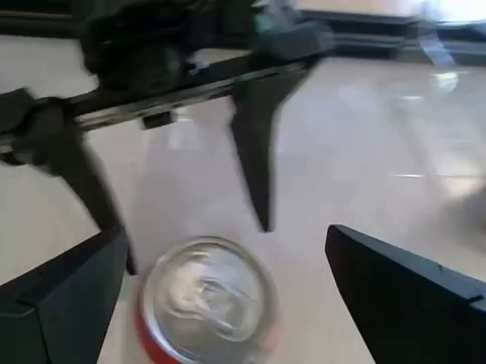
Given the gripper's current pointing direction, how far ahead of the fingertips is the can? In m, please. Answer: 0.100m
What planar move lines the claw up with the can, no forward motion? In m, please. Answer: 0.006m left; 0.125m down
